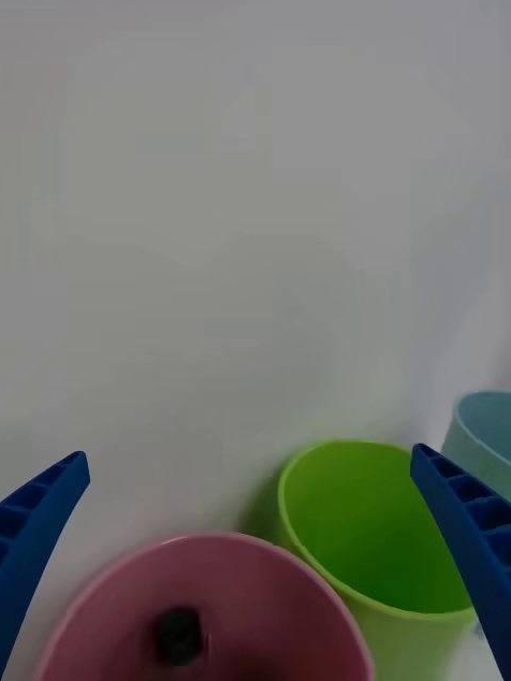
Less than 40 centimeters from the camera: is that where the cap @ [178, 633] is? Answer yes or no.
Yes.
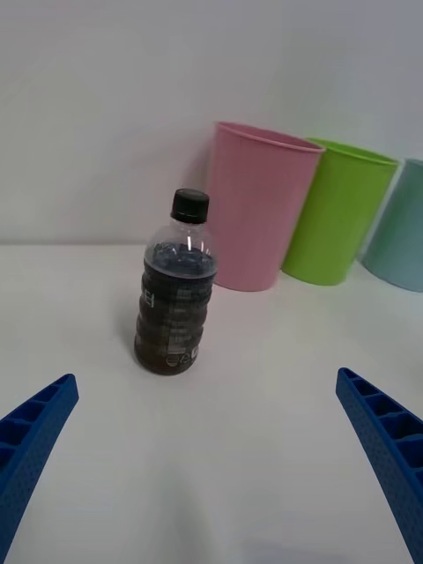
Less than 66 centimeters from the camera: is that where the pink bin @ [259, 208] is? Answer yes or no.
Yes.
